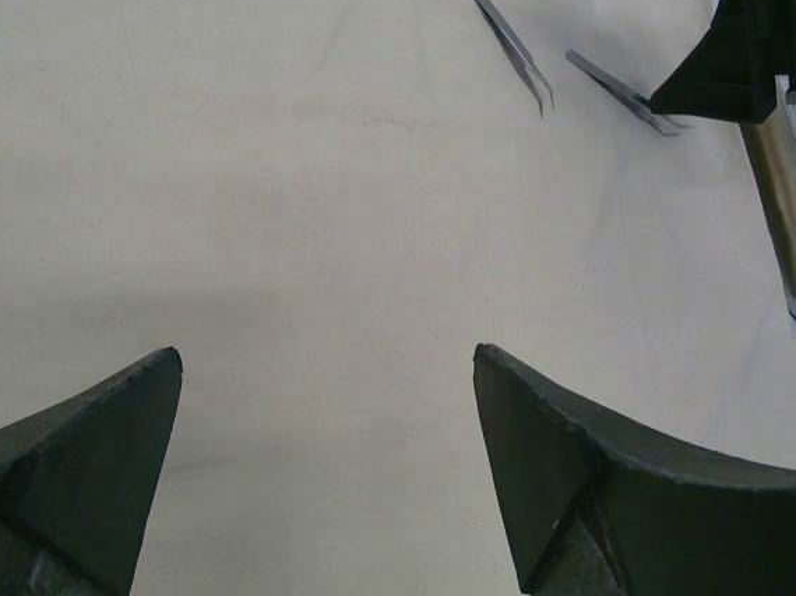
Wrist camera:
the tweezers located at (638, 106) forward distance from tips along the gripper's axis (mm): 283
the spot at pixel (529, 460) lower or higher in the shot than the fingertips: lower
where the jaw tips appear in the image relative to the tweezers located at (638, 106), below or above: below
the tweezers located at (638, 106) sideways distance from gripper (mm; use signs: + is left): -224
